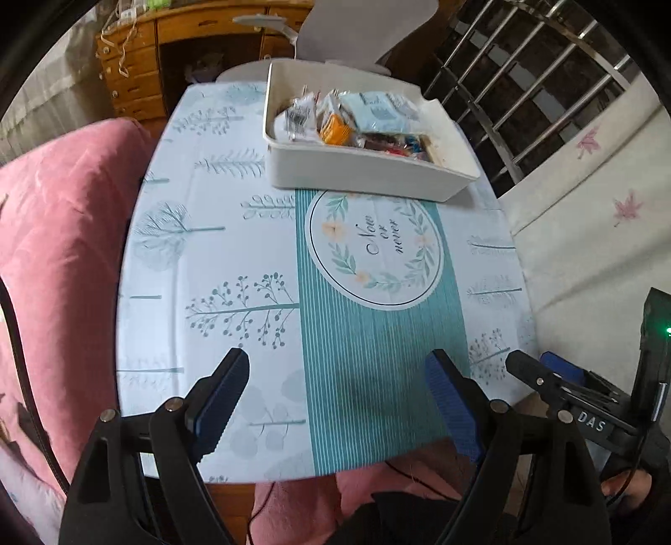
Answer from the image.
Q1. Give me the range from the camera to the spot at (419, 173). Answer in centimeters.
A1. roughly 31.3 cm

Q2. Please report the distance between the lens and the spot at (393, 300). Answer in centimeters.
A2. roughly 31.9 cm

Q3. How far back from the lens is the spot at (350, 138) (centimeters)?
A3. roughly 33.7 cm

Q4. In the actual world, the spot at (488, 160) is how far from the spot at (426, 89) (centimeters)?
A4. roughly 45.5 cm

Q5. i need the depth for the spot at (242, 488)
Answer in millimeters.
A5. roughly 654 mm

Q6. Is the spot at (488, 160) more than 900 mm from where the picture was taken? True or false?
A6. false

